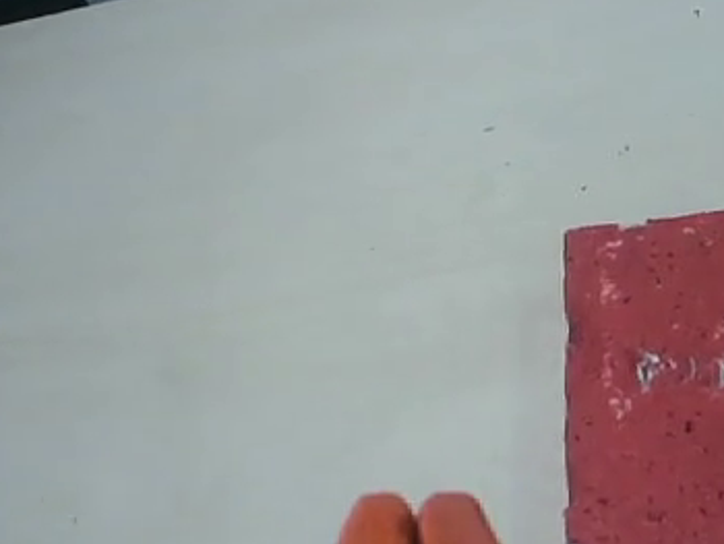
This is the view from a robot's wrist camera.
How far off is the surface at (427, 470) from whoever took this picture?
1: 41 cm 2: 14 cm 3: 20 cm 4: 29 cm
4
Where along the depth axis is the surface at (574, 187), counting from the camera?
1: 55 cm 2: 34 cm
2
delta depth the surface at (491, 147) vs the surface at (536, 400)?
1: 14 cm 2: 4 cm 3: 27 cm 4: 7 cm
4
How far back from the lens is the surface at (458, 56)?
1: 25 cm 2: 40 cm
2
Taking the surface at (183, 495) as the closer one, how much farther is the surface at (344, 127)?
1: 13 cm 2: 8 cm
2
